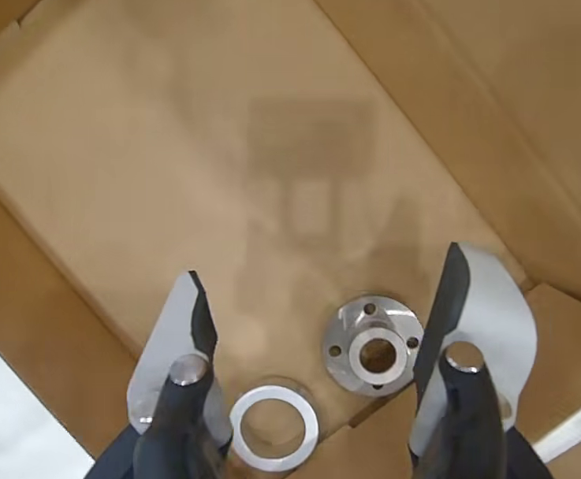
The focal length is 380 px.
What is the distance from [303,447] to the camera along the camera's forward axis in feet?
0.696

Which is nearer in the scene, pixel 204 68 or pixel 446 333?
pixel 446 333

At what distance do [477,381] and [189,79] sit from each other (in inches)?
8.33

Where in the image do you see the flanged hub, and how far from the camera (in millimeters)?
(349, 328), 213 millimeters

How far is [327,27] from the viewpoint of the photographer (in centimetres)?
21.3

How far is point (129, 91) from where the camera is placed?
22.7 cm

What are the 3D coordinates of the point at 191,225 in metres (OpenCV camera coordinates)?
(-0.057, -0.006, 0.226)

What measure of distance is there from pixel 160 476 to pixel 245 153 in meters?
0.176

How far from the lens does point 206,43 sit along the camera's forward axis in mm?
219

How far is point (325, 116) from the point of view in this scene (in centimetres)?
21.4

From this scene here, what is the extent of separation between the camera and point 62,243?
0.766 ft

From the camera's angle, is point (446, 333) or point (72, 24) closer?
point (446, 333)

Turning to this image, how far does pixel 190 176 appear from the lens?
225 mm

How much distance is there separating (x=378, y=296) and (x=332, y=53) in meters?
0.141

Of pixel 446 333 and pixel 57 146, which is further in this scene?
pixel 57 146

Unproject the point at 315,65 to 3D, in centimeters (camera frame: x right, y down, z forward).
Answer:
(1.3, -9.7, 21.4)

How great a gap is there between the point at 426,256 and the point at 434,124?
0.073m

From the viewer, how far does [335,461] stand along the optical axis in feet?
0.661
